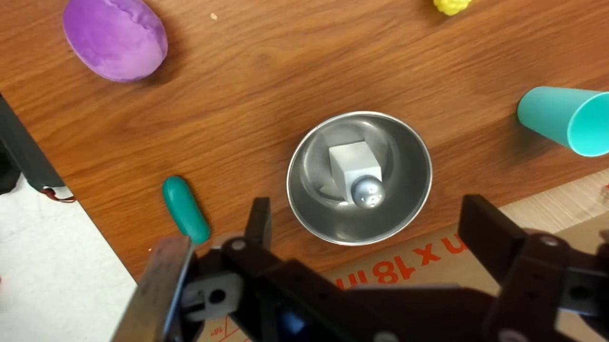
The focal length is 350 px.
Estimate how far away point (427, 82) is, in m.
0.312
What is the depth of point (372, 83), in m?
0.308
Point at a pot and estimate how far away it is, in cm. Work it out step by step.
Pixel: (407, 190)
Opposite edges: (359, 111), (359, 245)
Span in pixels = 245 − 111 = 134 px
True span ≈ 12.2 cm
Depth = focal length × true span ÷ span in pixels = 350 × 12.2 ÷ 134 = 31.9 cm
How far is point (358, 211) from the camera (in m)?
0.344
